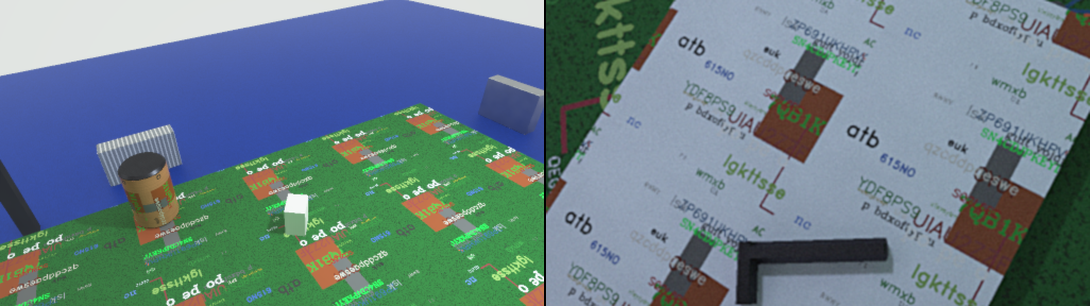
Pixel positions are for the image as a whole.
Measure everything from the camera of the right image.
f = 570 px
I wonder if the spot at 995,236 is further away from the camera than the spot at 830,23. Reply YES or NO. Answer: NO.
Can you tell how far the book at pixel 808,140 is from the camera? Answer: Roughly 166 mm from the viewpoint.
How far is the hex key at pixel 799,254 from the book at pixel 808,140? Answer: Just about 33 mm.
